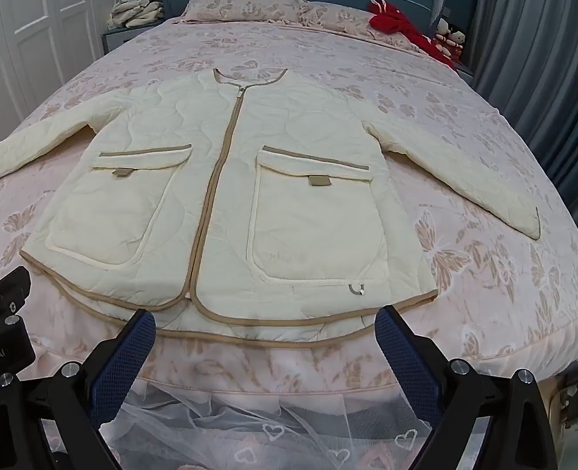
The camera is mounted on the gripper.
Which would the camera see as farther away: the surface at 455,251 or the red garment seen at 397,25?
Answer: red garment seen at 397,25
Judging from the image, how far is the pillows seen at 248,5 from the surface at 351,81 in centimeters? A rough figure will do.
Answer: 97
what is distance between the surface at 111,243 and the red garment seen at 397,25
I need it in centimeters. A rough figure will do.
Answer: 170
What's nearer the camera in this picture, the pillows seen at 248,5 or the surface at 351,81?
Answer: surface at 351,81
